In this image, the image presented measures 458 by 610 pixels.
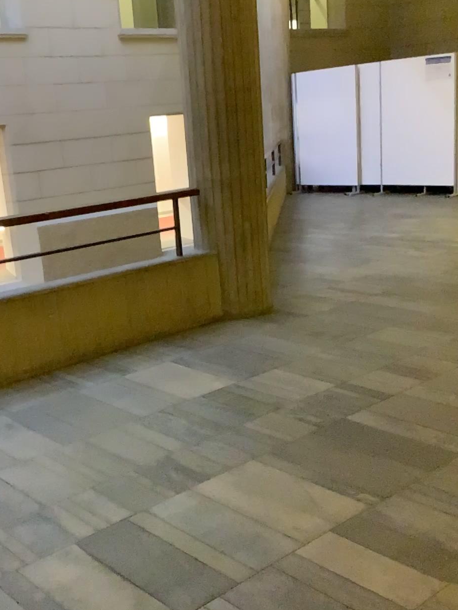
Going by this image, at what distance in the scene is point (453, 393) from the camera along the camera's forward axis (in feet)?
12.9

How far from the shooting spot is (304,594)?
2377 mm

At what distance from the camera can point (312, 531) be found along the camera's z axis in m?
2.73

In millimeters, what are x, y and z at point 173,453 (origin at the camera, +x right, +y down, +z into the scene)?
(-239, 643, 3450)

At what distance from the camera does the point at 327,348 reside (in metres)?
4.76

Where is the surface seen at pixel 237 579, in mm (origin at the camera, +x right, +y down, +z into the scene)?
(26, 851, 2468)

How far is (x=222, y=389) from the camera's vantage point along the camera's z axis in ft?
13.8

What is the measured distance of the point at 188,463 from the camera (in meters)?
3.33

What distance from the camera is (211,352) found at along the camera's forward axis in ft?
15.9

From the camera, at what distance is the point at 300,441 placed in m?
3.47

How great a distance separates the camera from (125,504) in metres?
3.00
